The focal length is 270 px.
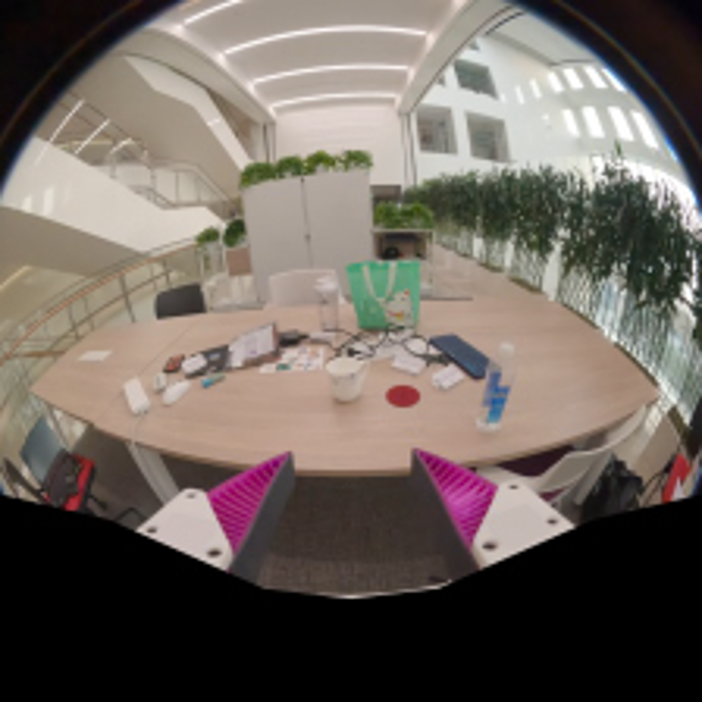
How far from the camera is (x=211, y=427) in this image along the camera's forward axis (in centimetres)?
63.4

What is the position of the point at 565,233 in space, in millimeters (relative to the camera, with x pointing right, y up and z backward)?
(2191, 1193, -1946)

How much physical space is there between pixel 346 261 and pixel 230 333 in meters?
2.364

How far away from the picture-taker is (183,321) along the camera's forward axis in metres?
1.436

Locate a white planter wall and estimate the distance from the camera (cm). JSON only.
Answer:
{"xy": [308, 214], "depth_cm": 298.0}

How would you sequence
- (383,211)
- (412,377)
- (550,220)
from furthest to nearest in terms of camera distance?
(383,211) → (550,220) → (412,377)

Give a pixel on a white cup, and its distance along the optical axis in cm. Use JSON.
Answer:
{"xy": [346, 377], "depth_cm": 66.1}

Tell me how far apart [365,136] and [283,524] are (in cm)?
864.4

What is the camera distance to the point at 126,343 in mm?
1228

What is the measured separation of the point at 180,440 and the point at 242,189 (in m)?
3.274

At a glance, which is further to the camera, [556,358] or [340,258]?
[340,258]

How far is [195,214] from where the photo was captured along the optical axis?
476.3 centimetres

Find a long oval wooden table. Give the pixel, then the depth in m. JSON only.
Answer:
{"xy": [534, 399], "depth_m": 0.639}

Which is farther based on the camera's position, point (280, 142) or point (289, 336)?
point (280, 142)

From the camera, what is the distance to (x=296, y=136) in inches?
239.68

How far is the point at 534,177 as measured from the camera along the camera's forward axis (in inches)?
79.47

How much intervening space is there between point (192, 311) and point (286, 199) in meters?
1.899

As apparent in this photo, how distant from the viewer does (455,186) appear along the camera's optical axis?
12.554ft

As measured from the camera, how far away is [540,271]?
2514 millimetres

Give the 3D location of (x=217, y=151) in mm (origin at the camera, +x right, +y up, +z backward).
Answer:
(-3234, 4734, -4606)
